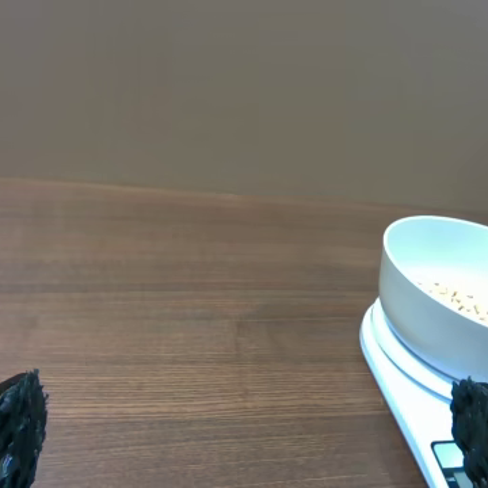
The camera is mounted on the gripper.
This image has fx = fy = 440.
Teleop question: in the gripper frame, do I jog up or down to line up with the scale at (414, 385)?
down
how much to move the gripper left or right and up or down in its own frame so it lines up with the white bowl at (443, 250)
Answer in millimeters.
right by 167 / down by 109
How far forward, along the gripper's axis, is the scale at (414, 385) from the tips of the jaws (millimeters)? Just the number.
168
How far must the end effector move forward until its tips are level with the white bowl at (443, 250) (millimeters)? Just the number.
288
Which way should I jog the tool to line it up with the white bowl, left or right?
right
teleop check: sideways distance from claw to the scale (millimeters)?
right by 110
